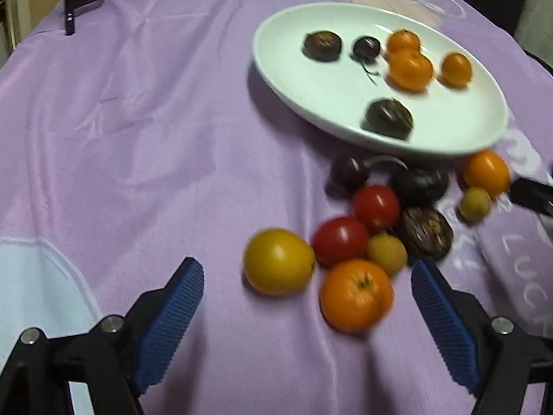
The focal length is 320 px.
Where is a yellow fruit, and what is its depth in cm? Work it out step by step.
Location: (279, 263)
Endpoints: (243, 262), (315, 262)
Size in the image = 315 - 243 = 72 px
True size: about 3.5 cm
Depth = focal length * true size / size in the image = 320 * 3.5 / 72 = 15.6 cm
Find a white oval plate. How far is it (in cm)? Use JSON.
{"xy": [464, 122], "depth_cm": 27.5}
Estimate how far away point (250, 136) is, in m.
0.234
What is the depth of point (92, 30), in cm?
34.2
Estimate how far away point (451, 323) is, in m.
0.079
